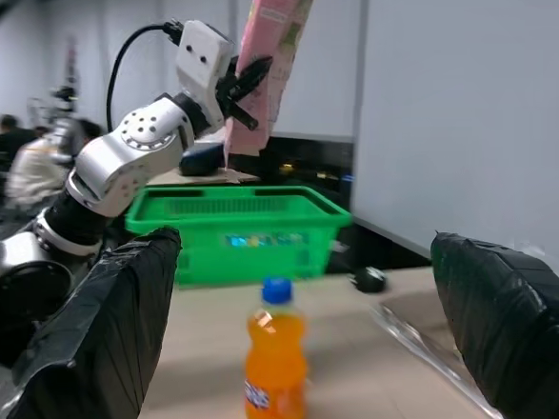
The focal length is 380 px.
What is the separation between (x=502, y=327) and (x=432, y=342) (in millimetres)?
432

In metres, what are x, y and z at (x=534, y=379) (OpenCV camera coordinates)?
(0.043, 0.029, 0.064)

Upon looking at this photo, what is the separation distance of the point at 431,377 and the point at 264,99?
37.6 centimetres

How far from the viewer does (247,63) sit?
402 mm

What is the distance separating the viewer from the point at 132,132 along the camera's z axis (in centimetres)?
34.6

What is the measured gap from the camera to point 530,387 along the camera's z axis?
0.07 metres

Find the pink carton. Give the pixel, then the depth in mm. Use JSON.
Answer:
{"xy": [268, 49], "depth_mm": 402}

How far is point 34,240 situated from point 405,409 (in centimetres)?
41.3

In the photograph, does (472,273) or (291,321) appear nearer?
(472,273)

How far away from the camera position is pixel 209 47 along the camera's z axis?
1.139 feet

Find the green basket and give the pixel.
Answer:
(250, 228)

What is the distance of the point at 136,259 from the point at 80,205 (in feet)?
1.04

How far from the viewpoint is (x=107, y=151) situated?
1.094 feet

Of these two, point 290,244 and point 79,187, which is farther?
point 290,244

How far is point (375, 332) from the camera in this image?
1.708 ft

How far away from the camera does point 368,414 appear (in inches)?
14.87

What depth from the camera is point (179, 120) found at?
36.2 cm

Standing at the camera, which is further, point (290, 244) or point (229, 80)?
point (290, 244)

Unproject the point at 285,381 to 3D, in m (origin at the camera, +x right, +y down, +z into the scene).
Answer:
(0.005, 0.153, 0.331)
